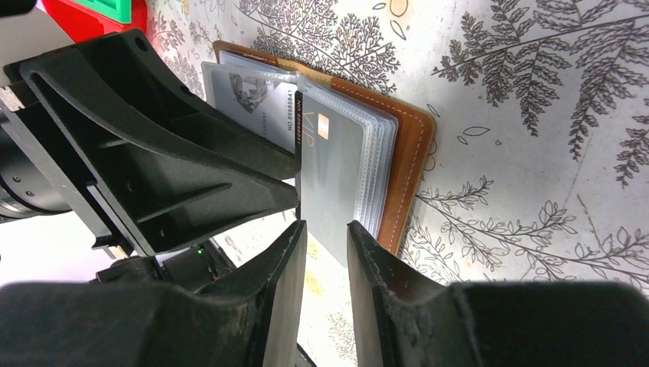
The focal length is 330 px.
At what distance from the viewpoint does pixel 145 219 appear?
0.160 m

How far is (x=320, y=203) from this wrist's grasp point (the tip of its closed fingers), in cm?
3.9

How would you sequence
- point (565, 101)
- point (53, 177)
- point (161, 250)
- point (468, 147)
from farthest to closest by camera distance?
1. point (161, 250)
2. point (53, 177)
3. point (468, 147)
4. point (565, 101)

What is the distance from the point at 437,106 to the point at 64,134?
15.0cm

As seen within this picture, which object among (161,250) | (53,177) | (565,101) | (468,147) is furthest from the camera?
(161,250)

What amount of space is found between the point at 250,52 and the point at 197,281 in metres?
0.368

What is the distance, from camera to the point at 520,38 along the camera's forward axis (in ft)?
0.308

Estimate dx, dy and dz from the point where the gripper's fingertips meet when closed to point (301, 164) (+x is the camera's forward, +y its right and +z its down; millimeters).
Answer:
(40, -14, -32)

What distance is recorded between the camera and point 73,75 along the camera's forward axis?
0.131 meters

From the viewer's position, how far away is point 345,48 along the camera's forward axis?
148mm

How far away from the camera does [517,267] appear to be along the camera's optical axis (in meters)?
0.120

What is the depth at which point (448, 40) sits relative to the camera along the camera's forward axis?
110 millimetres

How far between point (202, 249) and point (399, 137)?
0.427 m

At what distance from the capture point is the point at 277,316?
72 mm

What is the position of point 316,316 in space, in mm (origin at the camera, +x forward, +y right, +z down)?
(280, -9, 110)

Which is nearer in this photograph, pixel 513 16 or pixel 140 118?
pixel 513 16

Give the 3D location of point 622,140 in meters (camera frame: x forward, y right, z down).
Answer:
(0.084, 0.076, -0.012)

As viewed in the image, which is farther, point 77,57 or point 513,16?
point 77,57

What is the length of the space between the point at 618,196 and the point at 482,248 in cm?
4.9

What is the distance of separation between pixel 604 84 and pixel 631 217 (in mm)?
37

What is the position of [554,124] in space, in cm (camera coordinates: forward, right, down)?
(9.5, 6.6, -1.8)

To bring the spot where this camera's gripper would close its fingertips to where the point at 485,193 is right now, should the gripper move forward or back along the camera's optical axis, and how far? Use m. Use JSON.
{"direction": "back", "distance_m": 0.030}

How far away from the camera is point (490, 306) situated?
0.032 metres

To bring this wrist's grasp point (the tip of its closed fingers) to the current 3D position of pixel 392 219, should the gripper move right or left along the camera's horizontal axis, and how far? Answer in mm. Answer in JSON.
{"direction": "right", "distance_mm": 31}

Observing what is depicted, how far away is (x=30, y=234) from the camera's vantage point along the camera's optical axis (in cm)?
59.0

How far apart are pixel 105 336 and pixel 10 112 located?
0.151m

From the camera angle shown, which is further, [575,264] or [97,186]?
[97,186]
